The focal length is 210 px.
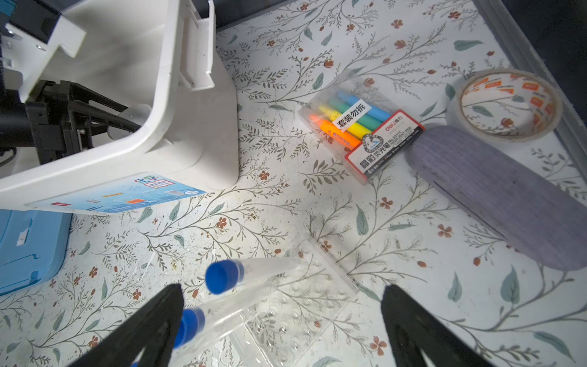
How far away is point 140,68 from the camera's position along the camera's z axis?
1.089 feet

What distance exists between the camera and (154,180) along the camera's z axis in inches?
9.27

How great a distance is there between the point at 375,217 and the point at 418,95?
0.168 meters

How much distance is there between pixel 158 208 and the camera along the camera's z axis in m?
0.345

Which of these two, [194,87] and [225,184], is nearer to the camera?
[194,87]

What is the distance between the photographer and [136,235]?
341 millimetres

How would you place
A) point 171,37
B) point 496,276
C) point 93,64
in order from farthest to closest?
point 93,64 > point 496,276 > point 171,37

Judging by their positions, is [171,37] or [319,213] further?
[319,213]

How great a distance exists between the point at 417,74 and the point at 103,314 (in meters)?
0.568

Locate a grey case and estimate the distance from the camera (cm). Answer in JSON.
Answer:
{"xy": [501, 190], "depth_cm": 18.9}

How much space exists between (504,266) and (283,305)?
229mm

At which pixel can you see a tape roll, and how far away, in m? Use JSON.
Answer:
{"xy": [504, 105], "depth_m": 0.244}

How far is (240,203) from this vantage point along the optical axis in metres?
0.305

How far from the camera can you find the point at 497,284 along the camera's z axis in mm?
198

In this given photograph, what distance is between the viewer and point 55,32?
200 mm

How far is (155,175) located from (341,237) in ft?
0.734

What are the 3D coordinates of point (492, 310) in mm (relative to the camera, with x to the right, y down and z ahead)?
(198, 117, 194)

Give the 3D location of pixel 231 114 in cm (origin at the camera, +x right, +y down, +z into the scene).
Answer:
(-7.9, -9.3, 31.9)

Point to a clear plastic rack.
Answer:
(305, 302)

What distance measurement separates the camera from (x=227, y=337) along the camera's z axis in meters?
0.254
